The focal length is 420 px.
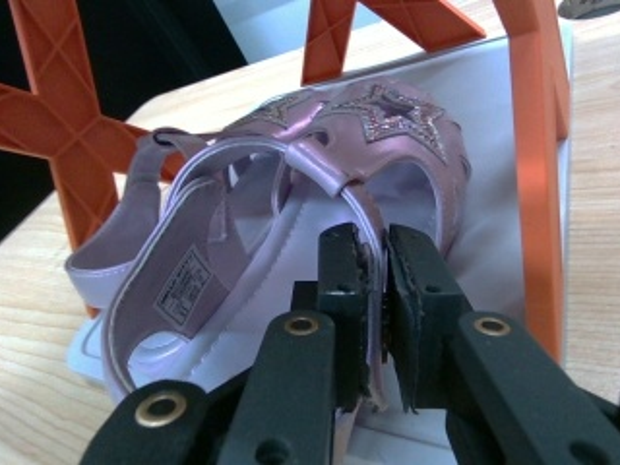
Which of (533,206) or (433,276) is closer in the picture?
(433,276)

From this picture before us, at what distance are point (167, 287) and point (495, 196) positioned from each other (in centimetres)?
13.1

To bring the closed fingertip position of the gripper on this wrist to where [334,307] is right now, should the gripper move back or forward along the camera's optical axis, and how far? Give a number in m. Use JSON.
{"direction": "back", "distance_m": 0.035}

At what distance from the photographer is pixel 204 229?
0.159m

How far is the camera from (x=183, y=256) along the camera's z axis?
15.2 cm

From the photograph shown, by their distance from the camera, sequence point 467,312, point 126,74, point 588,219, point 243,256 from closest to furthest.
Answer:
point 467,312
point 588,219
point 243,256
point 126,74

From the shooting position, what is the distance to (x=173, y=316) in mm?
155

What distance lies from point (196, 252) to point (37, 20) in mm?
171

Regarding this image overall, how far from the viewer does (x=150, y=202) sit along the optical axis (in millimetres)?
203

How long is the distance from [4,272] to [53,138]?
24.1 centimetres

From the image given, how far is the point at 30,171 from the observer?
905mm

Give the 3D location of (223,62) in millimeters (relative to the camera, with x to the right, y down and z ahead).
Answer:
(-348, -689, 1729)

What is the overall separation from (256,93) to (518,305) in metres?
0.345

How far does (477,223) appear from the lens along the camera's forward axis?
16.4 cm

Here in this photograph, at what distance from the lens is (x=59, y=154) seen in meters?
0.236

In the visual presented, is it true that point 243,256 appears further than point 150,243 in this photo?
Yes

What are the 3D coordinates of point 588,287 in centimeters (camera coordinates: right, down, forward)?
(9.3, 1.8, 13.4)

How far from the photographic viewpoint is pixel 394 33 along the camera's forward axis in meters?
0.364

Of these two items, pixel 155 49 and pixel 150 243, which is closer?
pixel 150 243

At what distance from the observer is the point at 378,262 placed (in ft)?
0.313

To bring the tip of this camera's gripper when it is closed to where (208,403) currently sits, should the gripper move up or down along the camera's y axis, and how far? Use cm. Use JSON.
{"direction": "down", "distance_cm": 1.7}

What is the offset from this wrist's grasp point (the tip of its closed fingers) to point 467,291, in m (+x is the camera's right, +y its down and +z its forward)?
(0.040, 0.014, 0.034)

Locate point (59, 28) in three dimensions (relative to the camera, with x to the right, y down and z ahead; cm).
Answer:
(-13.7, -11.2, 23.7)

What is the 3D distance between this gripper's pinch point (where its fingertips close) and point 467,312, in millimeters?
40

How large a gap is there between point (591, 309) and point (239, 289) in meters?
0.133

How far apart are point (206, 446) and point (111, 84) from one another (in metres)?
1.577

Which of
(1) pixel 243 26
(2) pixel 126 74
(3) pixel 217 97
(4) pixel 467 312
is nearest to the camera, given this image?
(4) pixel 467 312
